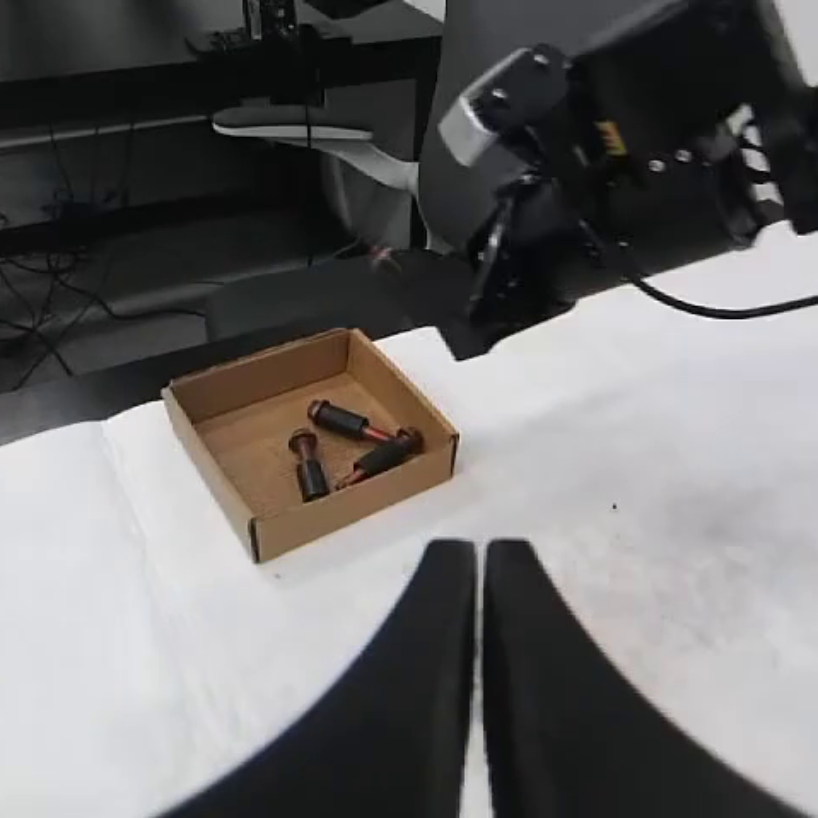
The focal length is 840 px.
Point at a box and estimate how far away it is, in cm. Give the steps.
Pixel: (350, 506)
Edge pixels: (205, 478), (414, 384)
Size in pixels = √((414 - 205)² + (478 - 384)²) = 229 px
Actual size ≈ 15.9 cm
Depth = focal length · actual size / size in pixels = 840 · 15.9 / 229 = 58.3 cm
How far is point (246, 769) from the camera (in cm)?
6.5
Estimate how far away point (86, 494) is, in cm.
56.7
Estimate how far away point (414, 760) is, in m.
0.066
